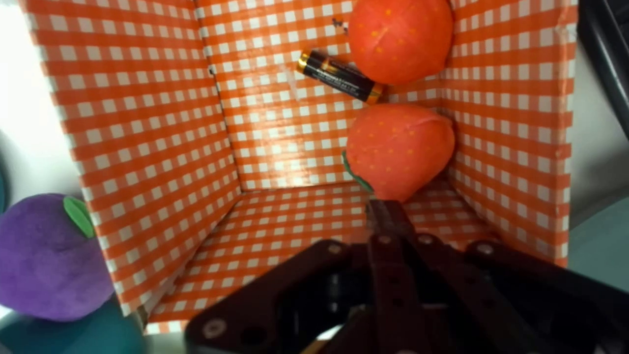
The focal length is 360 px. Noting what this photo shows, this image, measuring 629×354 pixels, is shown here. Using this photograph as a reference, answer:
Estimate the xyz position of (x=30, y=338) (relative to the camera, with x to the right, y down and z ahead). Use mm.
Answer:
(-179, 101, 226)

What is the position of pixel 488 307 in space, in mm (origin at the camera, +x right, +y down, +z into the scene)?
(41, 31, 87)

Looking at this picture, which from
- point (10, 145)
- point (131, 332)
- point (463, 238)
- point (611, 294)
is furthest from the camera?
point (131, 332)

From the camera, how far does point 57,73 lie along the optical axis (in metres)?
0.134

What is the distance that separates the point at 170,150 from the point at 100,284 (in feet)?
0.380

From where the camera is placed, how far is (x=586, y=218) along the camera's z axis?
0.226m

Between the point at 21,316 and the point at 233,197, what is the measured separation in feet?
0.541

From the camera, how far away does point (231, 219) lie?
0.723ft

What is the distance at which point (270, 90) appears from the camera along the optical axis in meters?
0.219

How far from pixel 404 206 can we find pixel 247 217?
3.65 inches

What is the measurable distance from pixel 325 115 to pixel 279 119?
29mm

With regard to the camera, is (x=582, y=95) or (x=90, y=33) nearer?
(x=90, y=33)

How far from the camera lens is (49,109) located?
0.794 ft

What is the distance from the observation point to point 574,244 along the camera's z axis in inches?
9.07

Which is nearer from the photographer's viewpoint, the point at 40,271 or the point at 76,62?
the point at 76,62

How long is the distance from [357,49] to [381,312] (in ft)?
0.441

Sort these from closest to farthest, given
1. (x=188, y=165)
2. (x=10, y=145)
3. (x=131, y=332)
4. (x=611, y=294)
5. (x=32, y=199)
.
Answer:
1. (x=611, y=294)
2. (x=188, y=165)
3. (x=32, y=199)
4. (x=10, y=145)
5. (x=131, y=332)

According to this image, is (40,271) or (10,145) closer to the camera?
(40,271)

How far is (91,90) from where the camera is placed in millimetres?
147

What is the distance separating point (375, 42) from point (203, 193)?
12.4 cm

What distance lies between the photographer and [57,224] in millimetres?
221

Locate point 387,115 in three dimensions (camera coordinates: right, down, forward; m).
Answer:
(0.036, -0.032, 0.182)

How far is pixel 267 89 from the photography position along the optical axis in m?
0.219
